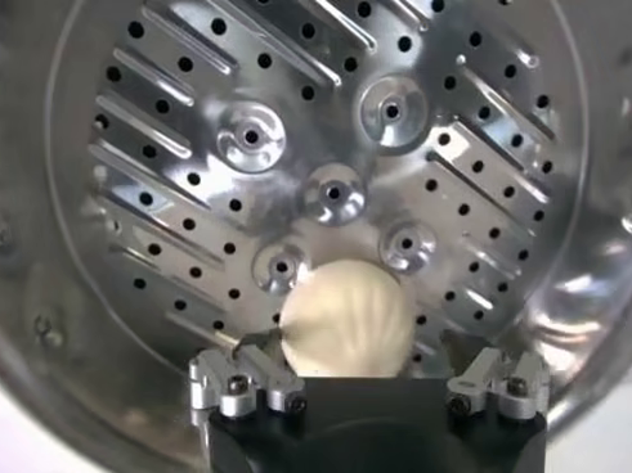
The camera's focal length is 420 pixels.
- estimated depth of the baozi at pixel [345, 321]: 236 mm
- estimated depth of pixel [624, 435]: 402 mm
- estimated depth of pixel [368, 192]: 229 mm
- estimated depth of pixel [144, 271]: 237 mm
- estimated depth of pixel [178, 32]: 198 mm
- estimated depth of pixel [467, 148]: 223 mm
